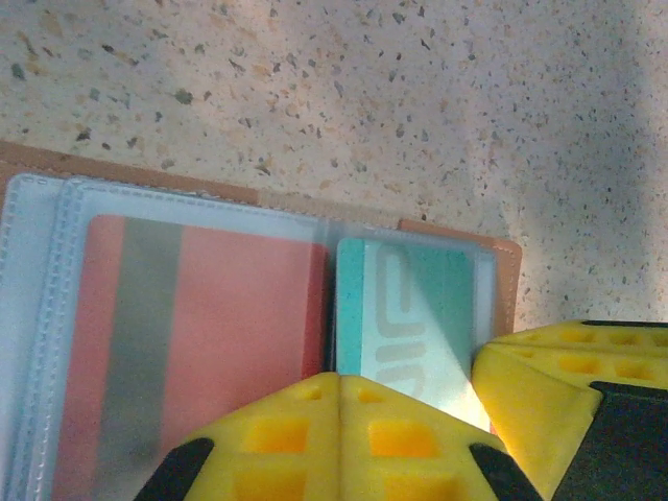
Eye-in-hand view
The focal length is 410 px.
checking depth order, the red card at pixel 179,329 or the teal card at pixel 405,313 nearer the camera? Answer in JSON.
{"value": "red card"}
